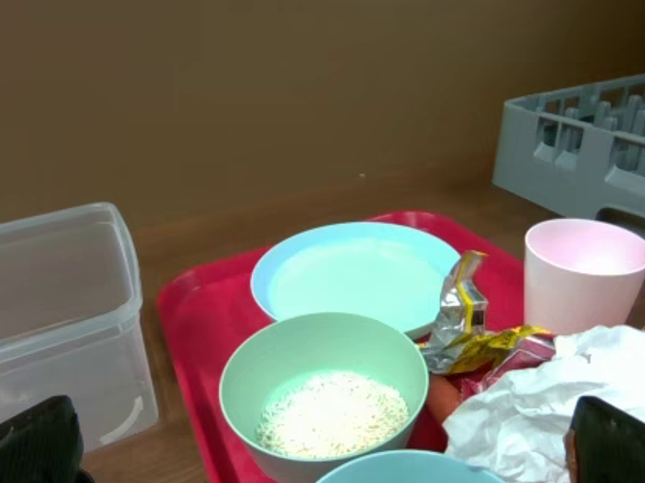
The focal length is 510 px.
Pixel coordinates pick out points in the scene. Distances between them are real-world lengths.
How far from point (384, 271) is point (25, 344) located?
298 millimetres

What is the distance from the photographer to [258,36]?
572 millimetres

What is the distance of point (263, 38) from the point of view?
57.5 centimetres

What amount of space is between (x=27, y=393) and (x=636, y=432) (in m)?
0.290

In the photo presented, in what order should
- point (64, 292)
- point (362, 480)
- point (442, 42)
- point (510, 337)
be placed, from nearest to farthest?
point (362, 480)
point (510, 337)
point (64, 292)
point (442, 42)

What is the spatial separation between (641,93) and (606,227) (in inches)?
17.79

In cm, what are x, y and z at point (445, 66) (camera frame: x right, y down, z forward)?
(16.7, -23.8, 68.3)

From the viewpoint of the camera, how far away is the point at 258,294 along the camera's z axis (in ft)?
1.402

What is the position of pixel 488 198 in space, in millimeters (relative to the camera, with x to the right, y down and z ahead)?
(200, -52, 604)

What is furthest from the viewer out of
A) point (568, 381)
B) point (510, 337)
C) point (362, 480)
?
point (510, 337)

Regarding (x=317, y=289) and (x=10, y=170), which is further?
(x=10, y=170)

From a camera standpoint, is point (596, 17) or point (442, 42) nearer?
point (442, 42)

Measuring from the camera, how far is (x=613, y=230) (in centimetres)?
34.2

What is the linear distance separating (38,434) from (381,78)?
2.075 ft

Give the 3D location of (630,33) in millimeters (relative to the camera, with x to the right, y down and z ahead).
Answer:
(491, -332, 792)

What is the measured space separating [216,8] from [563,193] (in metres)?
0.424

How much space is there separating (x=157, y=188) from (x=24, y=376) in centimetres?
35.8

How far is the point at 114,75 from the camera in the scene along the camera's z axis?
529mm

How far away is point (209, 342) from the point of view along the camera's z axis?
399mm

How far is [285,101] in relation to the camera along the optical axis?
0.614 m

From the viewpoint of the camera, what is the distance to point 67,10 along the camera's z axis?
0.491 meters

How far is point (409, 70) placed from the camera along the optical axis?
66.4 cm

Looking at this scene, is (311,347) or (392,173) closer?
(311,347)
